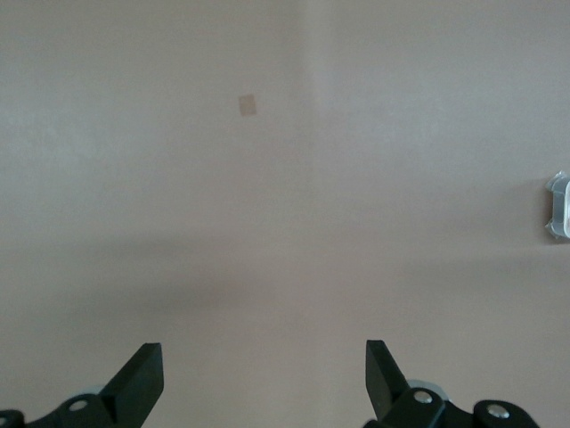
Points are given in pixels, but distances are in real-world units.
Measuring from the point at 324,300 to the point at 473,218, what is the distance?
0.269 m

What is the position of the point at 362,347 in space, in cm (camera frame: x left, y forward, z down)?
(-12.2, 56.5, 21.2)

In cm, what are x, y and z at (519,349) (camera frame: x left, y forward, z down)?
(-39.0, 57.5, 22.2)

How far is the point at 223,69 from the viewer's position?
50.3cm

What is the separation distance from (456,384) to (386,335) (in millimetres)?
152

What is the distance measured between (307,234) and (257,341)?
19.1 cm

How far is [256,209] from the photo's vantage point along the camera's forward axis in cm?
53.1

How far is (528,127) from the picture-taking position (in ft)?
1.732

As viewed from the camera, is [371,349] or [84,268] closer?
[371,349]

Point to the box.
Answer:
(559, 204)

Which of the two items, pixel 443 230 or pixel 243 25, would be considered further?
pixel 443 230

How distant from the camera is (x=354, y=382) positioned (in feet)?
1.880

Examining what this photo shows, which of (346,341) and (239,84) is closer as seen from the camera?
(239,84)

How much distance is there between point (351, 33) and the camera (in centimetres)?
50.1

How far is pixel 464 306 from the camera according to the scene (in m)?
0.562

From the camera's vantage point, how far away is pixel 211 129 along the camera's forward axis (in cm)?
51.4

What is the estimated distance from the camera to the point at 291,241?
539 mm

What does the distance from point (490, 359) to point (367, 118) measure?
451 mm
